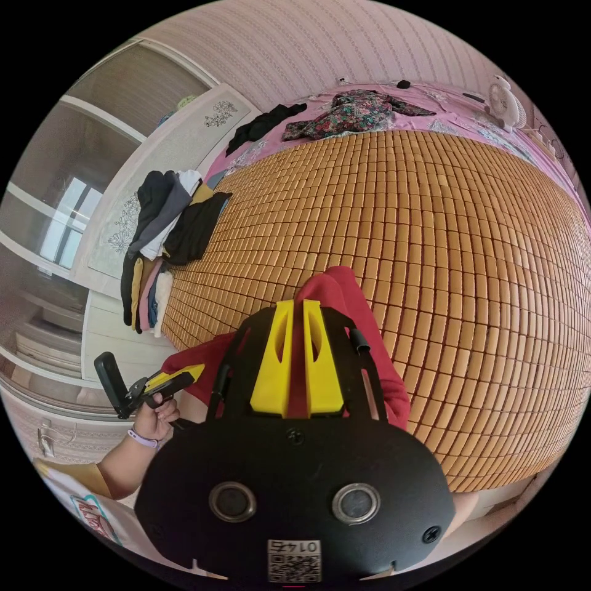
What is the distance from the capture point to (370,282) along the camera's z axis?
0.29 m

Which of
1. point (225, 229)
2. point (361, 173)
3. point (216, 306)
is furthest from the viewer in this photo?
point (225, 229)

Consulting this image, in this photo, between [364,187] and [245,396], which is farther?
[364,187]

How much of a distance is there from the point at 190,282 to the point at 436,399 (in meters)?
0.79

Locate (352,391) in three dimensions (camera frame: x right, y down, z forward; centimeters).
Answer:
(2.3, 3.6, 6.2)

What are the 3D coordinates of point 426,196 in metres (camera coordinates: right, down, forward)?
(0.284, -0.227, 0.271)

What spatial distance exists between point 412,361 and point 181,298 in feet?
2.50

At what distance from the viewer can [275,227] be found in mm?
444

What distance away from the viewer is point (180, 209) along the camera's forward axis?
510 millimetres

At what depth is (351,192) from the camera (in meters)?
0.36

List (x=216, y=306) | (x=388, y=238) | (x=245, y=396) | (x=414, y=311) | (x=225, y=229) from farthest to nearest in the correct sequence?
1. (x=225, y=229)
2. (x=216, y=306)
3. (x=388, y=238)
4. (x=414, y=311)
5. (x=245, y=396)

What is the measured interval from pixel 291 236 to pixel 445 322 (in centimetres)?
37.0

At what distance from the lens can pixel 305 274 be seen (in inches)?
14.15

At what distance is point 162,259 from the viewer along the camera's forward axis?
65.0cm

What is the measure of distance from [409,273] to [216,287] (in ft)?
1.65

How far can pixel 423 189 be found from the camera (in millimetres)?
276

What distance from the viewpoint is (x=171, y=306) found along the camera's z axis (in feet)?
2.17

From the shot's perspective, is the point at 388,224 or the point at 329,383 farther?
the point at 388,224

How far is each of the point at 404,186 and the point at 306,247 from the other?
0.28 metres

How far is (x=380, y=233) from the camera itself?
30.7 centimetres

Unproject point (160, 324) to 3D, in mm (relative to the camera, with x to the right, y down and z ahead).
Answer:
(-643, 108, 672)

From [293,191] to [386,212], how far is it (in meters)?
0.28

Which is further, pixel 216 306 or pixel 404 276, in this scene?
pixel 216 306
